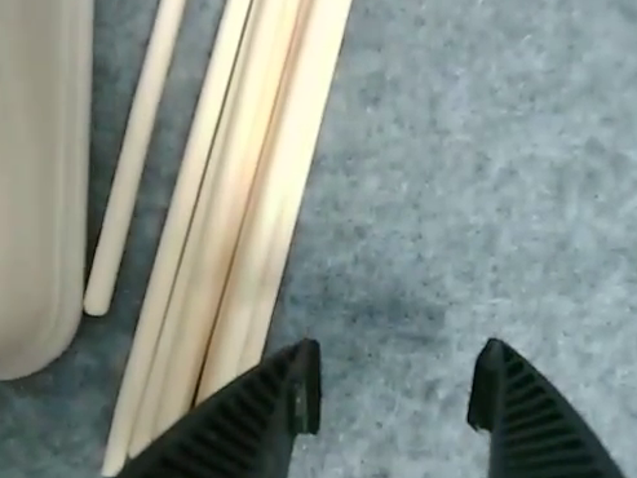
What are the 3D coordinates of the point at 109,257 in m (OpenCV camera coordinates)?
(-0.050, 0.004, 0.142)

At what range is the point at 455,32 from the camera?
14.5 centimetres

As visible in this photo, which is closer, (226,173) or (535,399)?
(535,399)

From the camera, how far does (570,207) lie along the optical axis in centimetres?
13.8

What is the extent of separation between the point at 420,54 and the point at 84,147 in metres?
0.08

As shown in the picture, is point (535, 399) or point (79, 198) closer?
point (535, 399)

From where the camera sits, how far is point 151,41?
0.15 metres

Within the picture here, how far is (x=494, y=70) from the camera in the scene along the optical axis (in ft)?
0.47

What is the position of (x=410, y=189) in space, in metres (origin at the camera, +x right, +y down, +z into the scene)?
(0.023, -0.012, 0.142)

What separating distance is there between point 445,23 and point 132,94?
8.0 cm

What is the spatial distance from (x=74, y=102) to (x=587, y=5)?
12.4 cm

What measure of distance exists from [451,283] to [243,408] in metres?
0.06

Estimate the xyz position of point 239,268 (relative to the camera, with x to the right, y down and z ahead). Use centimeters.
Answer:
(-1.9, 0.7, 14.2)

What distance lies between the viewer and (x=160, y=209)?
146 mm

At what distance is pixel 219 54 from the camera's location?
5.79 inches

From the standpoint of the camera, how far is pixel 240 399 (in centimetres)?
10.1

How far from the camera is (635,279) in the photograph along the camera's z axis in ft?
0.44

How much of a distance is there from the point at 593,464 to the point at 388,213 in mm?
75

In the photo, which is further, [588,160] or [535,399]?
[588,160]

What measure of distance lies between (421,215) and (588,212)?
0.04m

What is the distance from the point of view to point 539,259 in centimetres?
13.8
